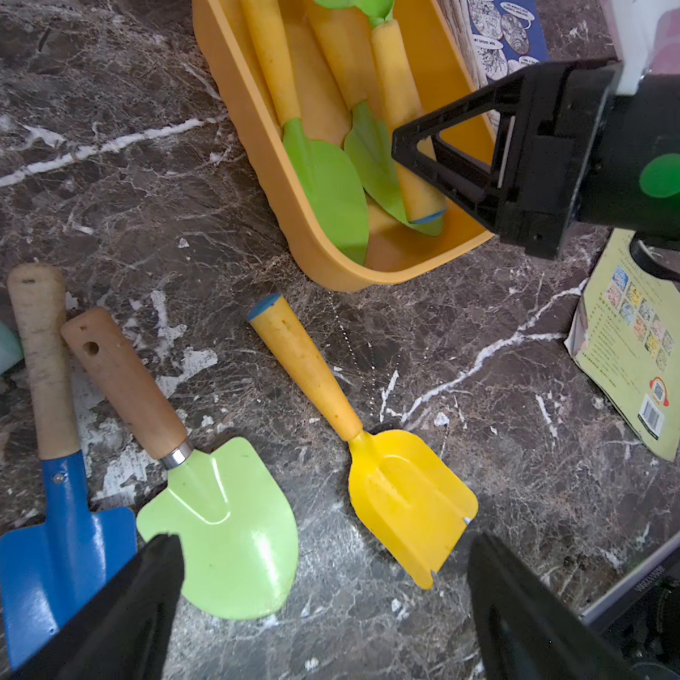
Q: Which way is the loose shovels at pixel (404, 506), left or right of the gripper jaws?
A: Should be right.
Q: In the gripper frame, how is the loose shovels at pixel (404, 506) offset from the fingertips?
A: Move the gripper 5.5 cm right, 12.3 cm down and 12.0 cm forward.
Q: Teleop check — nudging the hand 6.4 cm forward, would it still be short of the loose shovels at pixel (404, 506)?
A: yep
